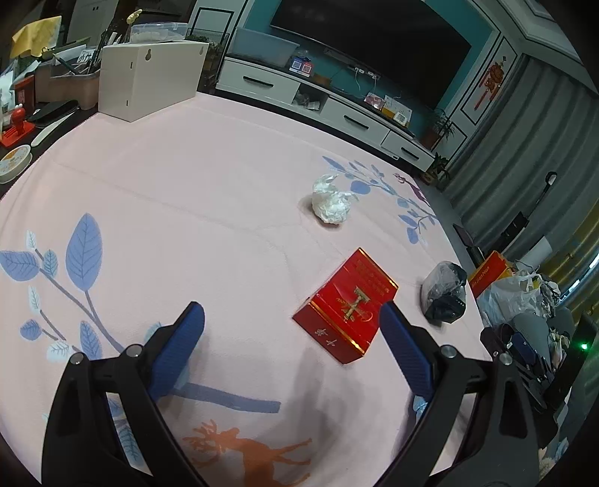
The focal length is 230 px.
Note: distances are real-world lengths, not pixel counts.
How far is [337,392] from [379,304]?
0.078m

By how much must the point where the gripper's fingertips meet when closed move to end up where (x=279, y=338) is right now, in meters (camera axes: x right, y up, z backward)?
(-0.008, -0.031, -0.016)

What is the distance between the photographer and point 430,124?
5.799ft

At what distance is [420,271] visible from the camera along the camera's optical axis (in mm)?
267

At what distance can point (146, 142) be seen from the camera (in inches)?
8.73

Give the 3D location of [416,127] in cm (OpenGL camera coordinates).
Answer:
(125.3, 113.6, -184.5)

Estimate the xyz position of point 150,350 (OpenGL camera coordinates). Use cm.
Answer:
(-5.3, -4.1, -6.8)

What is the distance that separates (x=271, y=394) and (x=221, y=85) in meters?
1.856

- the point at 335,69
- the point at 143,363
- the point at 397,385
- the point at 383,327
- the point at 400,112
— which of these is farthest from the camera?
the point at 400,112

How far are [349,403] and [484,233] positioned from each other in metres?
2.421

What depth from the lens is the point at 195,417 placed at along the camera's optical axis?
0.305 ft

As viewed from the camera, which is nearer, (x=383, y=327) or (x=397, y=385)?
(x=383, y=327)

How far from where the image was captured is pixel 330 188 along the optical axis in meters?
0.233

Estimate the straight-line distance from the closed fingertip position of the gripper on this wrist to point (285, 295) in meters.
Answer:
0.042

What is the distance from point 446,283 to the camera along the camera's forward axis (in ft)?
0.653

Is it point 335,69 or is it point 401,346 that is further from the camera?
point 335,69

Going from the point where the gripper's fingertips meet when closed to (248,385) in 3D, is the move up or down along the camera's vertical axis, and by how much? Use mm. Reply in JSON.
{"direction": "down", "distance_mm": 53}

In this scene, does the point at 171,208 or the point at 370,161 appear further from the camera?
the point at 370,161

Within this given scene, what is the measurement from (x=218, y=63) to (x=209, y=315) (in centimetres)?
188.3

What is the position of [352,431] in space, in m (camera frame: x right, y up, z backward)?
(0.043, -0.133, -0.115)

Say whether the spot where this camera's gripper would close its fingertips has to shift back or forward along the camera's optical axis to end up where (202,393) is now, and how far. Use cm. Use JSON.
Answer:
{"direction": "back", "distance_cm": 2.6}

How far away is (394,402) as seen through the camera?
0.139 metres

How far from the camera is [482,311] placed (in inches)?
31.92

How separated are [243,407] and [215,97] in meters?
0.497

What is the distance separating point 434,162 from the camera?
201.9cm

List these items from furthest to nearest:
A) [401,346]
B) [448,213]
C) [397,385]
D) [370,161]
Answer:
1. [448,213]
2. [370,161]
3. [397,385]
4. [401,346]

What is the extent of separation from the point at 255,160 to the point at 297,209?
93 millimetres
